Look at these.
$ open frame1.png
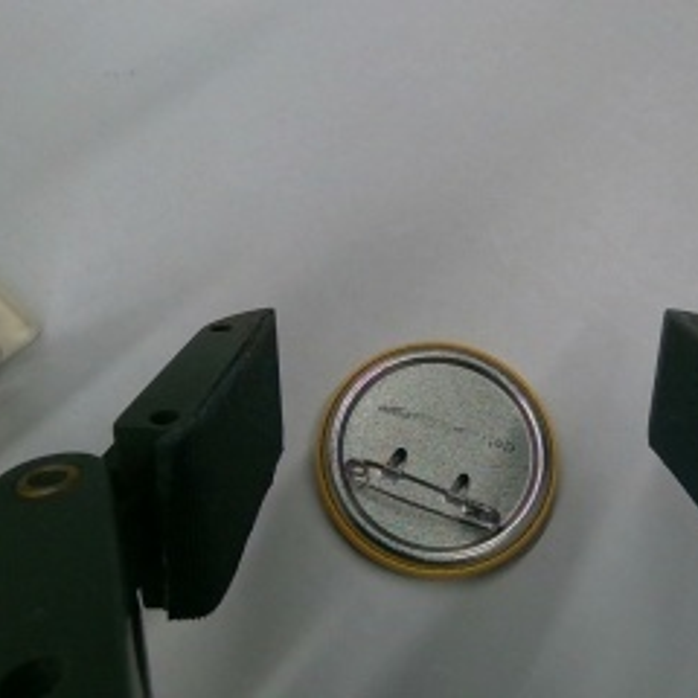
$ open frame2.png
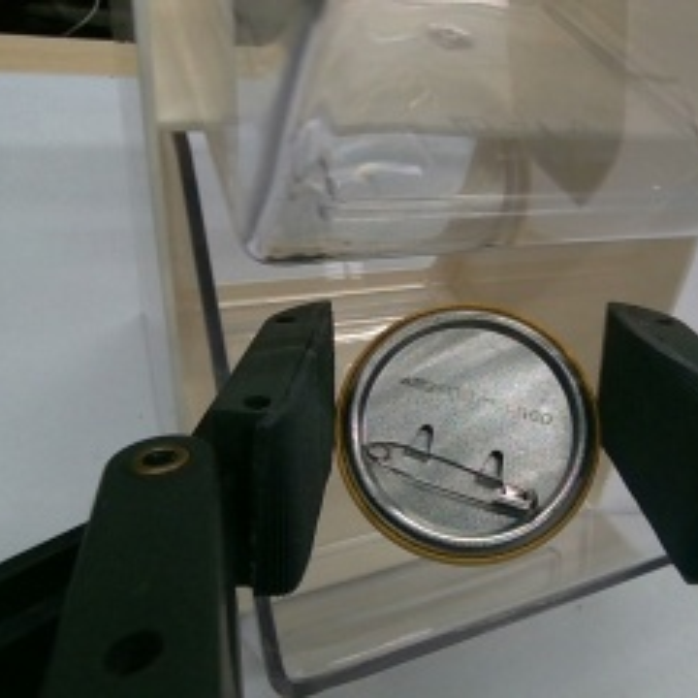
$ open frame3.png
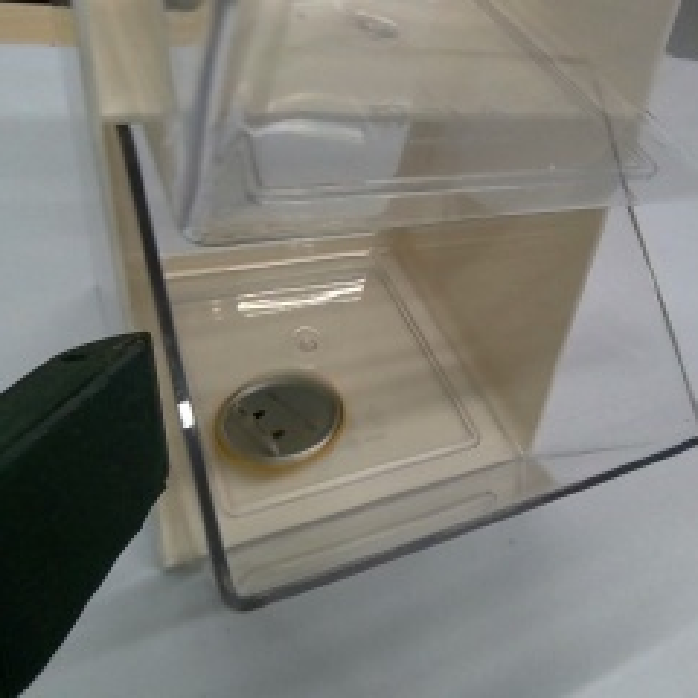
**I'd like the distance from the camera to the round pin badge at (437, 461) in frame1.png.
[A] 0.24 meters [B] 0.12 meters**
B

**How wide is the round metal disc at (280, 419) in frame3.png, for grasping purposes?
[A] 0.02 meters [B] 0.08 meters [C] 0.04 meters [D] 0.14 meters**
C

